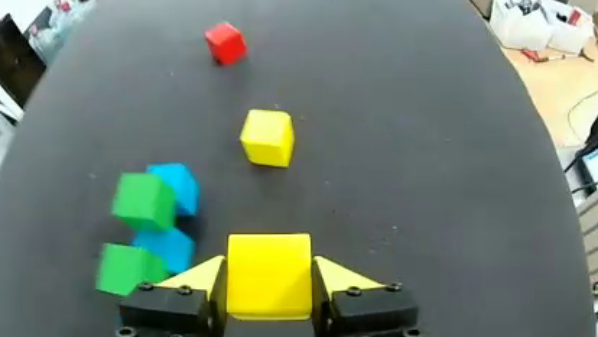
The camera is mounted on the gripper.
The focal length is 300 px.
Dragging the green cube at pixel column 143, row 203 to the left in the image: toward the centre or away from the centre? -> away from the centre
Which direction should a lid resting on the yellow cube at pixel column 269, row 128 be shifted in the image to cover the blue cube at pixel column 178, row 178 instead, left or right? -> left
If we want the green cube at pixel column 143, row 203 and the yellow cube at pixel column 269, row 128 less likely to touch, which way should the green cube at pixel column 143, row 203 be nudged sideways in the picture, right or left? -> left
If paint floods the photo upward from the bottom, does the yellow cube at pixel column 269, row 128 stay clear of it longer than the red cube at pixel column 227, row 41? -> no
